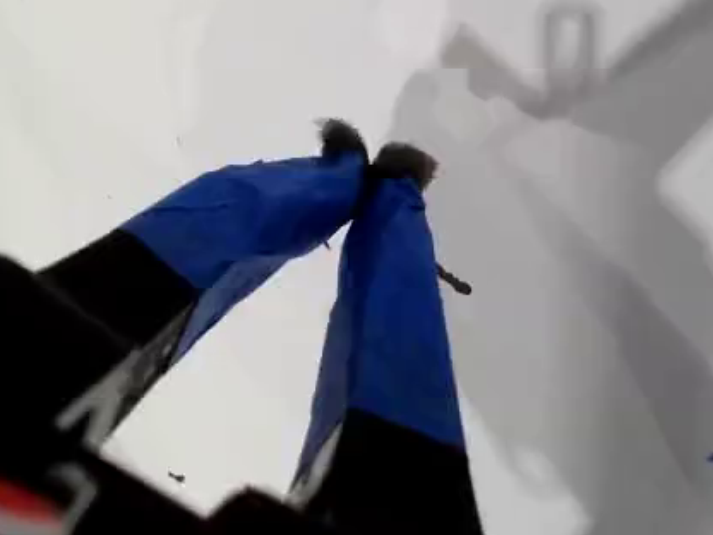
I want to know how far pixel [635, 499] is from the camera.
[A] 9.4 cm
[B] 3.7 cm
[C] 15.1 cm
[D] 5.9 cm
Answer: C
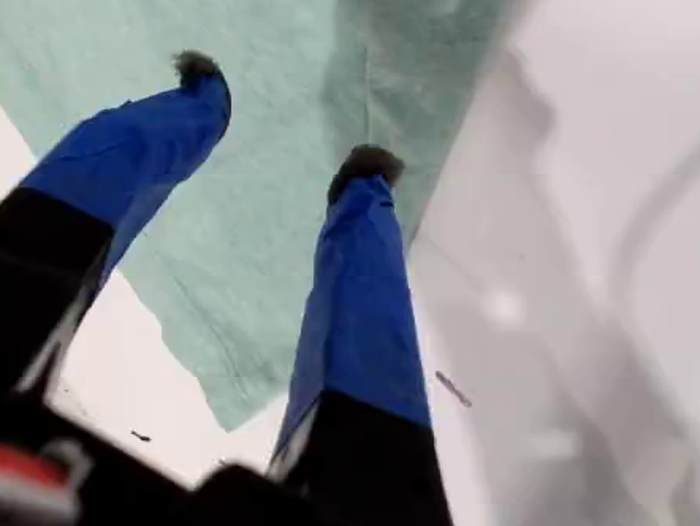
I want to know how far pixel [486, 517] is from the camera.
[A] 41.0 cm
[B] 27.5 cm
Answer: B
